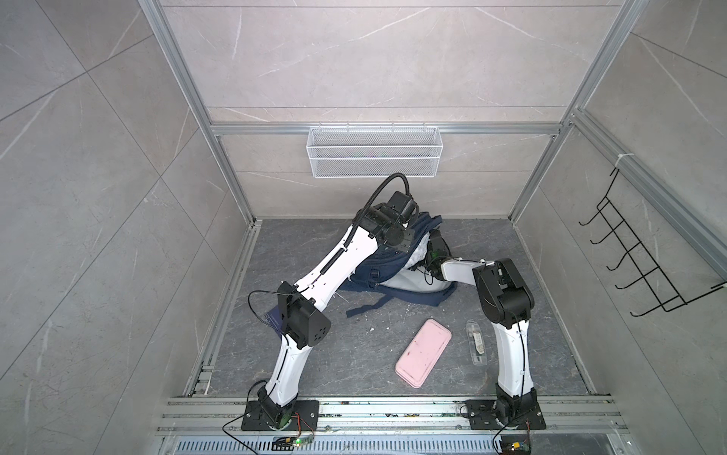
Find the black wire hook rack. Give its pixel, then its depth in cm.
(653, 280), 65.3 cm
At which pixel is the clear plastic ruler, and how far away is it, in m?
(476, 340), 0.871 m
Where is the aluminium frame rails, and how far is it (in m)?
(705, 230), 0.543 m
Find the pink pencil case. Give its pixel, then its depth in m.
(418, 360), 0.822 m
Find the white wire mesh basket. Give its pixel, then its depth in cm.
(329, 157), 95.6 cm
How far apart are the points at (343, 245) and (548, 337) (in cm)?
78.5
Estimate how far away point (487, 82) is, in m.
0.838
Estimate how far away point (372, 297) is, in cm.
98.1
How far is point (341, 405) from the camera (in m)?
0.783
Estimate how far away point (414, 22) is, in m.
0.720
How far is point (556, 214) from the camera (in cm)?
101.2
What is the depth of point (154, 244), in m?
0.727
